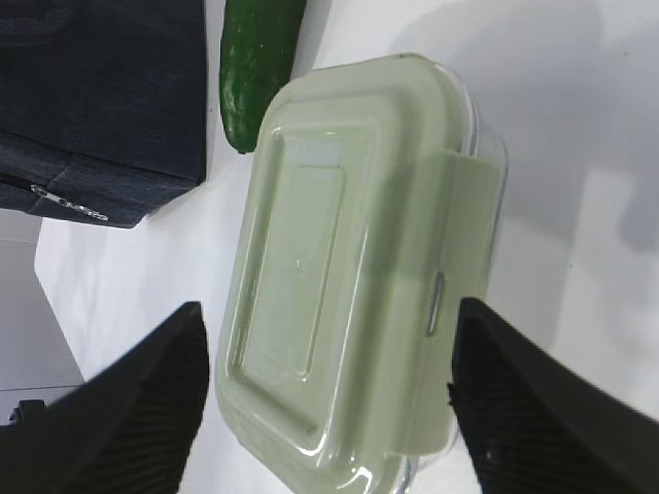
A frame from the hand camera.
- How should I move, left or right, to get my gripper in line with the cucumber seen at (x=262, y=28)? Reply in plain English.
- The lateral correction needed for the cucumber seen at (x=262, y=28) is to the left.
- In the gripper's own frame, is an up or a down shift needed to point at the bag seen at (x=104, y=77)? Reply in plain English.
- In the gripper's own frame, pointing straight at the bag seen at (x=104, y=77) requires the gripper to move up.
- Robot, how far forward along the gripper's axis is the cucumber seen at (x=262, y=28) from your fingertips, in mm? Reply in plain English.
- The forward offset of the cucumber seen at (x=262, y=28) from the gripper's fingertips along the gripper's pointing direction is 213 mm.
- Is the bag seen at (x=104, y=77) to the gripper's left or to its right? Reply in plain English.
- Horizontally, the bag seen at (x=104, y=77) is offset from the gripper to the left.
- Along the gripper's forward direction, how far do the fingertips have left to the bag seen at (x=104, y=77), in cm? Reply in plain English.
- Along the gripper's pointing direction, the bag seen at (x=104, y=77) lies ahead of the fingertips by 26.2 cm.
